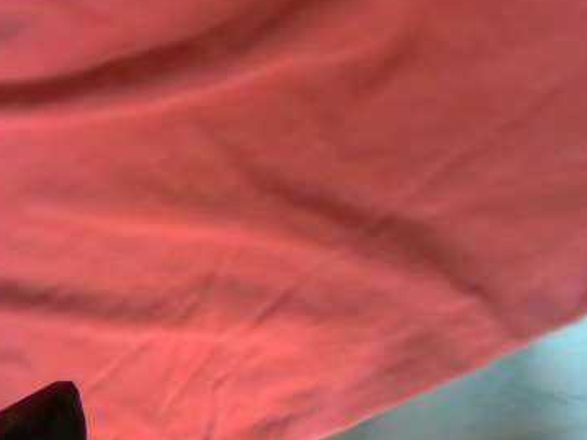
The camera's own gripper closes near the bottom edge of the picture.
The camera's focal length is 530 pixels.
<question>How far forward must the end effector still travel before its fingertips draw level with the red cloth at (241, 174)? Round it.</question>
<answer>5 inches</answer>
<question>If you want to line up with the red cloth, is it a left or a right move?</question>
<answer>left</answer>
